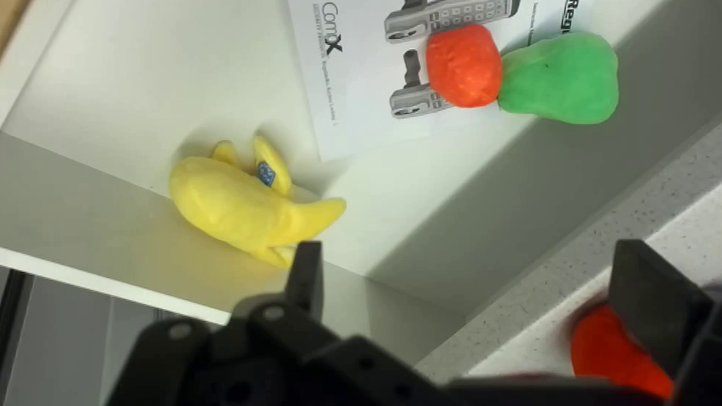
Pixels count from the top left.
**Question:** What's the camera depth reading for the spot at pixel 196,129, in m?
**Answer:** 0.374

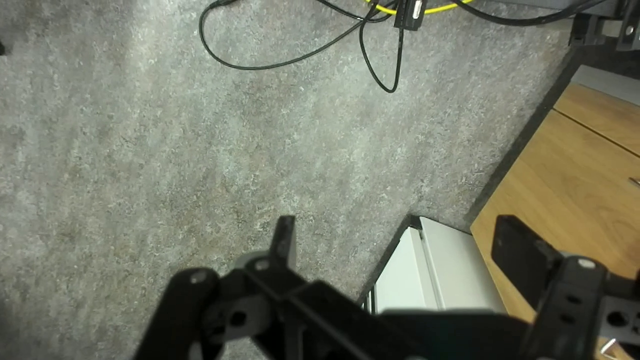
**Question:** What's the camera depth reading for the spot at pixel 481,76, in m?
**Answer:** 1.179

